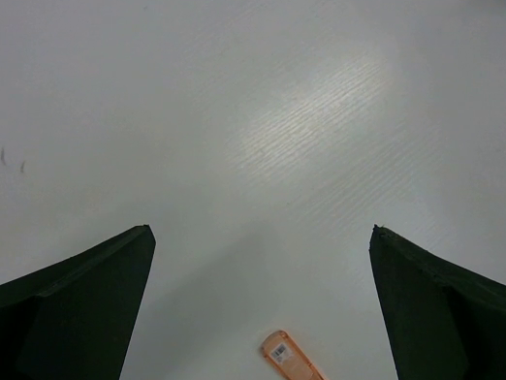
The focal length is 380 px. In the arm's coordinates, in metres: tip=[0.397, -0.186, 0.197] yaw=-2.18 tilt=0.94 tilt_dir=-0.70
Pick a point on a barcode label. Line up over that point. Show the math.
Barcode label: at (281, 352)
Where the gripper would land: (239, 222)
Gap right in the picture ≈ 0.036 m
Gap up in the picture ≈ -0.111 m
Picture right, in the arm's axes = (cos(yaw), sin(yaw)) = (cos(-2.18), sin(-2.18)) = (-0.572, -0.820)
Picture up, in the arm's axes = (-sin(yaw), cos(yaw)) = (0.820, -0.572)
Move = gap right × picture right + gap up × picture up = 0.036 × (-0.572, -0.820) + (-0.111) × (0.820, -0.572) = (-0.112, 0.034) m
Target = tip + move = (0.397, -0.186) + (-0.112, 0.034) = (0.285, -0.152) m
Distance to move = √((-0.112)² + 0.034²) = 0.117 m
Lined up already (within 0.02 m)? 0.117 ≥ 0.02, so no
